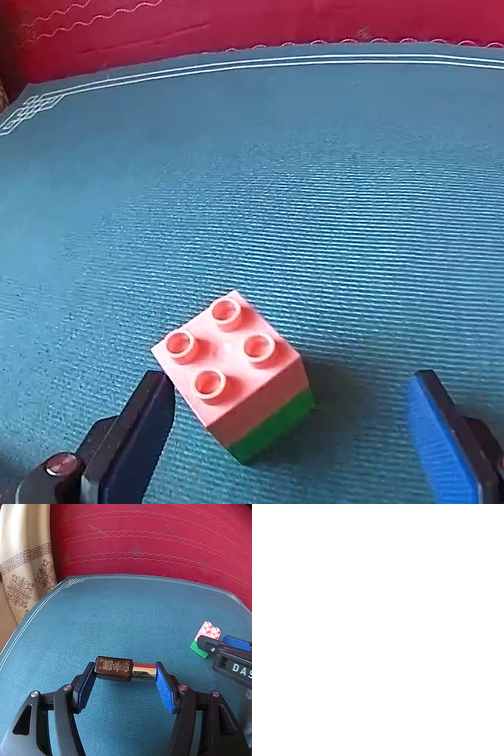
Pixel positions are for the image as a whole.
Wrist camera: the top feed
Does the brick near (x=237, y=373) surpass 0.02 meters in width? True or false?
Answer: true
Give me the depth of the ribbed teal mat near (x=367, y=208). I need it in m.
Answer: 0.204 meters
